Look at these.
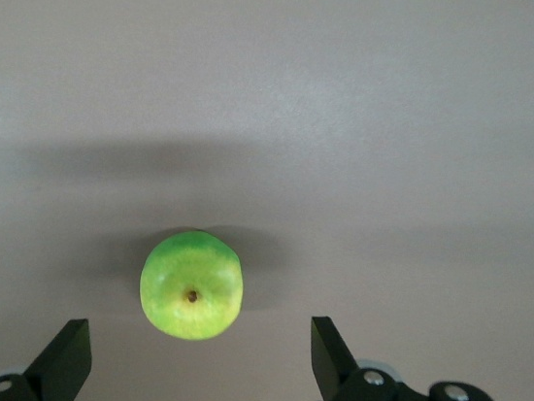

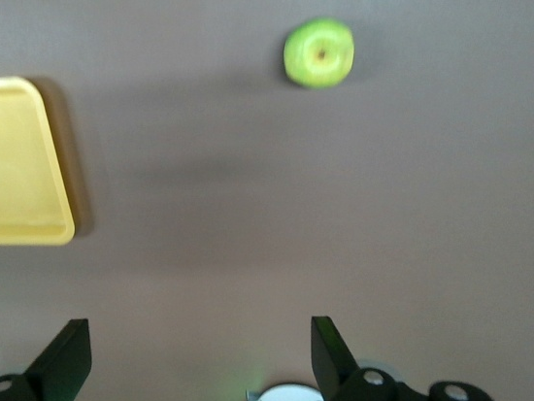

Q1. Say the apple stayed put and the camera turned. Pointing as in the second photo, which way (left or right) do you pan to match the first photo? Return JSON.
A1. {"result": "right"}

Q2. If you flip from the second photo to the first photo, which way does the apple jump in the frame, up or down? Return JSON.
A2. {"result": "down"}

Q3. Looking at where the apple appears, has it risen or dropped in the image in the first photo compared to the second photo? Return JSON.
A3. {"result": "dropped"}

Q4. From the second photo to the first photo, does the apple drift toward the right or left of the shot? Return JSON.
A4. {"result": "left"}

